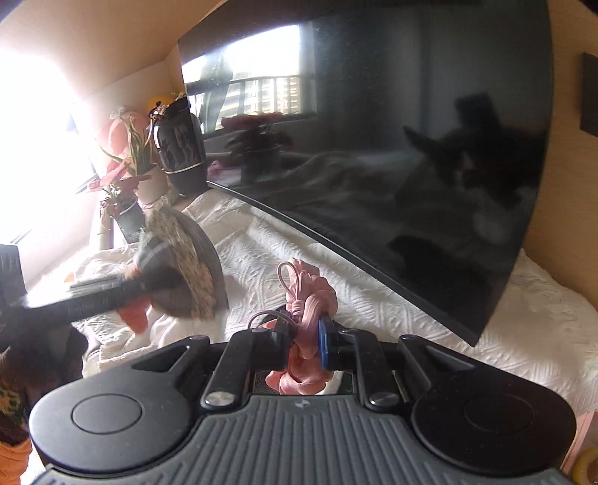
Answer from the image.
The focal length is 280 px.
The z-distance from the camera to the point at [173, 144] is 28.9 inches.
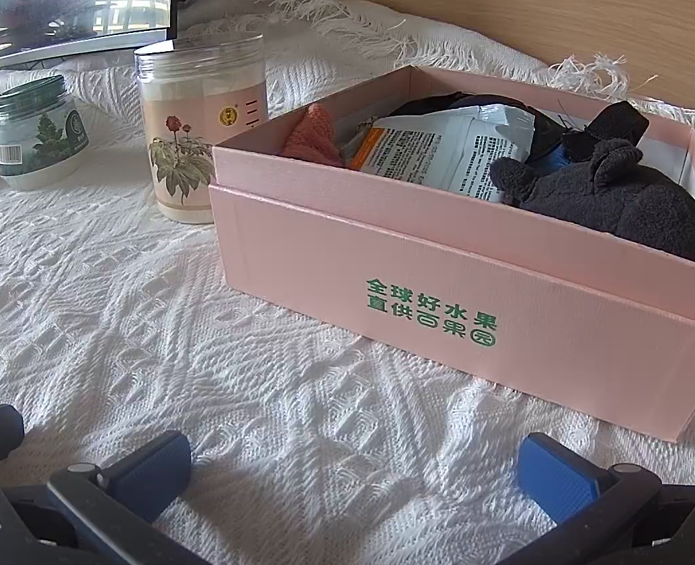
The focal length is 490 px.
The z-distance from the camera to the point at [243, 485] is 5.6 inches.
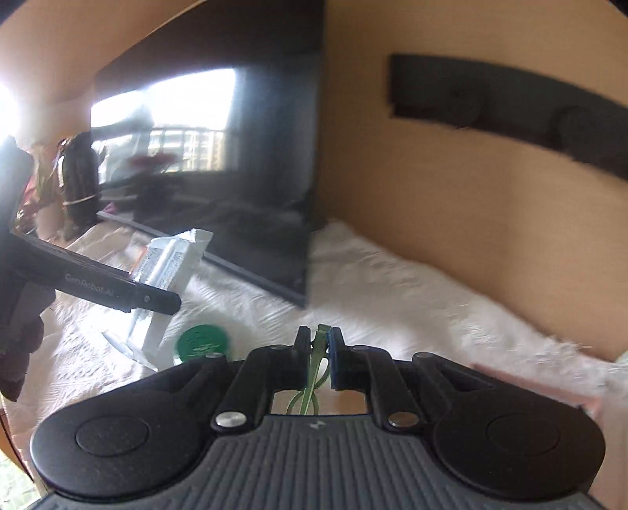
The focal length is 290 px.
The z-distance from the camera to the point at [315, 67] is 9.4 inches.
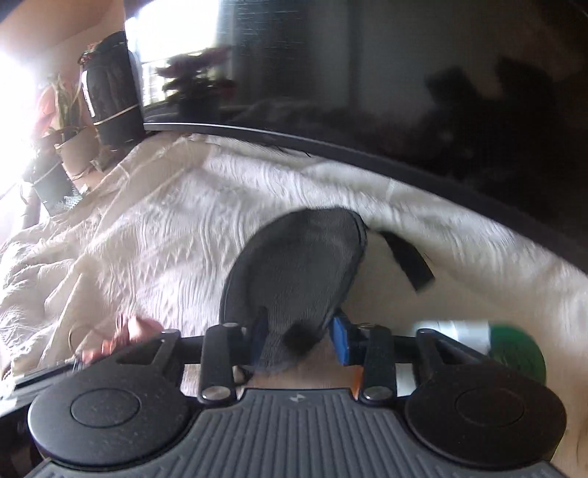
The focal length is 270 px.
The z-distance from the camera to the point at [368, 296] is 7.6 inches.
